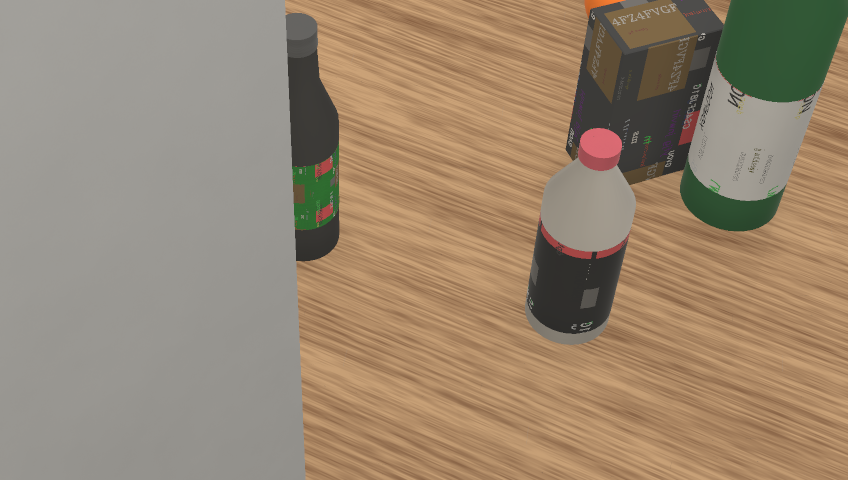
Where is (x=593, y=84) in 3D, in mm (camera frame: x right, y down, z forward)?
(143, -131, 1142)

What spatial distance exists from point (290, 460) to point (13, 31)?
0.45 metres

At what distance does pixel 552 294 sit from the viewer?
1054mm

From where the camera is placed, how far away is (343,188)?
119.3cm

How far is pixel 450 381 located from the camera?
3.494 feet

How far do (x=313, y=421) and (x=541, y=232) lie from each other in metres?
0.23

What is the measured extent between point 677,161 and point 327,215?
0.33 m

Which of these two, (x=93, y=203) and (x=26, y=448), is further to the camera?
(x=26, y=448)

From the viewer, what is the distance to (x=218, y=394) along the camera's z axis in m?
0.77

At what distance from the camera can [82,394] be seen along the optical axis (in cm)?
66.7

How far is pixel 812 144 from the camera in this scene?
1254 mm

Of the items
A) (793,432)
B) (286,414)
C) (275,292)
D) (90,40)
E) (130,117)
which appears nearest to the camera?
(90,40)

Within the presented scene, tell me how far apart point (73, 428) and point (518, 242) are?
0.56 m

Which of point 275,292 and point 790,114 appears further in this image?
point 790,114

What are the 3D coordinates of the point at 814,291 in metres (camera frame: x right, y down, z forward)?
(0.328, 0.043, 1.141)

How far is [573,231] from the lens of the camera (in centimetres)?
99.2

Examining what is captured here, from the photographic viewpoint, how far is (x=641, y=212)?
3.904ft
